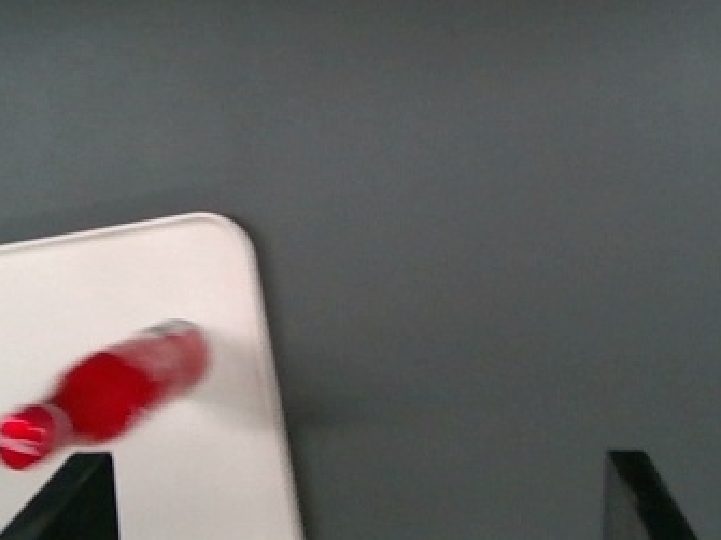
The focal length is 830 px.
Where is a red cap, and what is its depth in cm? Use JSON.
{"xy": [29, 433], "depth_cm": 34.9}
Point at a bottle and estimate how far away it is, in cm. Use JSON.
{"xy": [119, 384], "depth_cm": 40.0}
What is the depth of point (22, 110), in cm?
57.1
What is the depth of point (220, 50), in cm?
55.5
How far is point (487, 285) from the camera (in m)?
0.537
